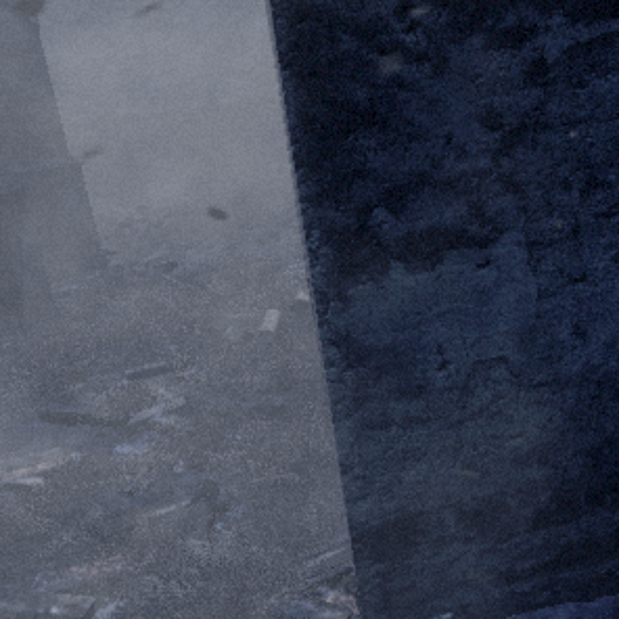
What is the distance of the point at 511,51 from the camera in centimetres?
321

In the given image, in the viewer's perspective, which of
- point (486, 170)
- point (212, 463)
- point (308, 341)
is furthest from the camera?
point (308, 341)

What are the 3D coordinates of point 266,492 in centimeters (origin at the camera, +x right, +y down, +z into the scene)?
(-30, 145, 544)

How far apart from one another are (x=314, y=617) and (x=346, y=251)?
2416 millimetres

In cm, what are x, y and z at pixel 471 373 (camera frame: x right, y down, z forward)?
(94, 36, 372)

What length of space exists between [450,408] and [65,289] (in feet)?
35.2

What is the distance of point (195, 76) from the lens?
23.1 m

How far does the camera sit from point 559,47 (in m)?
3.21

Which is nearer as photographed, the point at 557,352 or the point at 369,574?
the point at 557,352

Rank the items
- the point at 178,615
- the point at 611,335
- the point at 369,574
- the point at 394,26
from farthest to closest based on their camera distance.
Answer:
the point at 178,615, the point at 369,574, the point at 611,335, the point at 394,26

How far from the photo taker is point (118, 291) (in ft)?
39.4

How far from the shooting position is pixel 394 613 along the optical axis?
4.18 m

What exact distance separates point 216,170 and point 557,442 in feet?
67.6

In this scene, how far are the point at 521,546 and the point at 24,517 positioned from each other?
156 inches

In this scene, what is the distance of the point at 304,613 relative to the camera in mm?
4372

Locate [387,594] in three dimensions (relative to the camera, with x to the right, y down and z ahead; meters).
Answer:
(0.51, 1.75, 4.14)

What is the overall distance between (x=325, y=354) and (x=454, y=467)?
1063mm

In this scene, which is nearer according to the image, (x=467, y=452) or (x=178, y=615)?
(x=467, y=452)

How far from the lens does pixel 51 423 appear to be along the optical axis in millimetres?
8045

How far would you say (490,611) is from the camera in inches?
166

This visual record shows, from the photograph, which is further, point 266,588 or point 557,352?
point 266,588

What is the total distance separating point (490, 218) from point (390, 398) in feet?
3.74

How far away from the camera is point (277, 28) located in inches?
124
